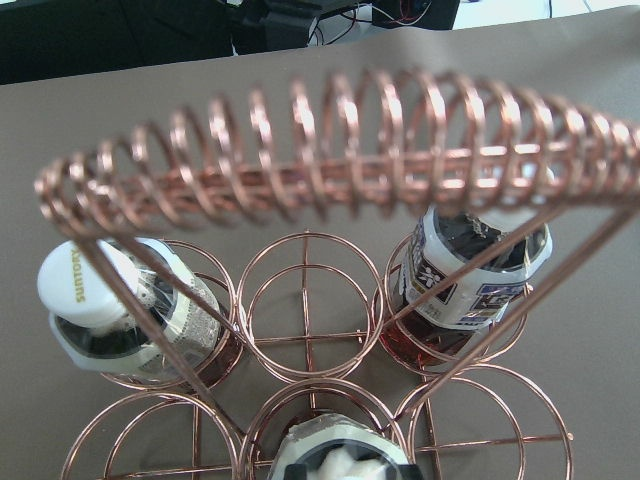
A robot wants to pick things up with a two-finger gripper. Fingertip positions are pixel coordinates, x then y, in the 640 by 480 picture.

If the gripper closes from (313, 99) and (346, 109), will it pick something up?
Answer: Yes

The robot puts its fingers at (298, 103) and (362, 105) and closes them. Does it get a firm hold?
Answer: Yes

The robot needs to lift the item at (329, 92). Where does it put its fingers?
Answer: [[311, 102], [349, 108]]

